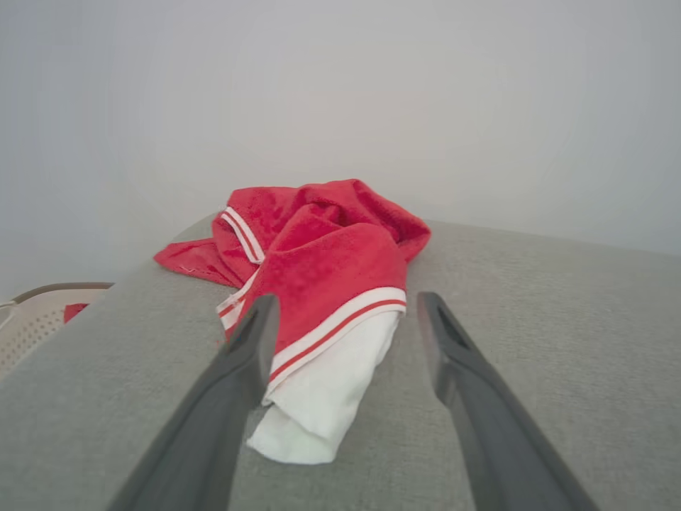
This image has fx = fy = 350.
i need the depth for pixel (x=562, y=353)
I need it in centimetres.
24.5 cm.
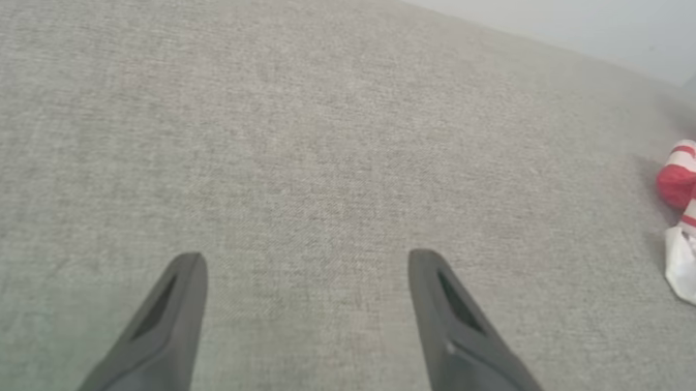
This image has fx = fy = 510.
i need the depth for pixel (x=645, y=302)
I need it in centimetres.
22.8 cm.
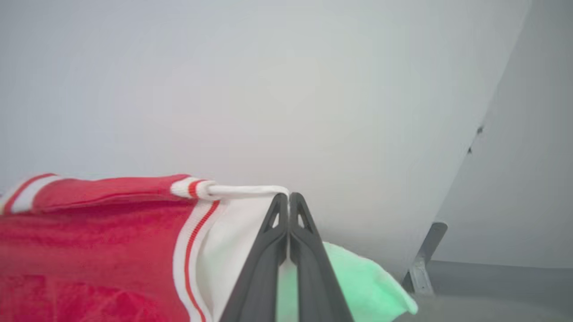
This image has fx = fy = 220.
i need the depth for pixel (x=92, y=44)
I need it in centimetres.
28.3 cm.
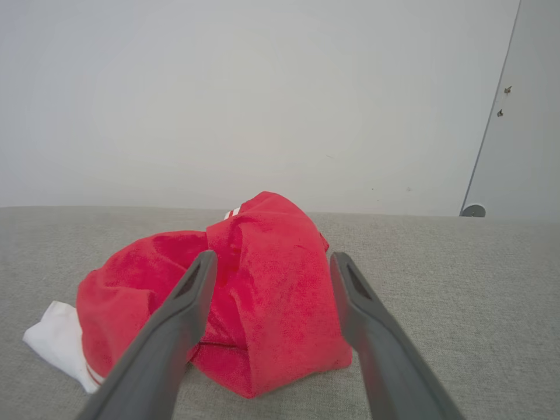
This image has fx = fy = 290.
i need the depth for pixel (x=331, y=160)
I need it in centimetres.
55.6 cm.
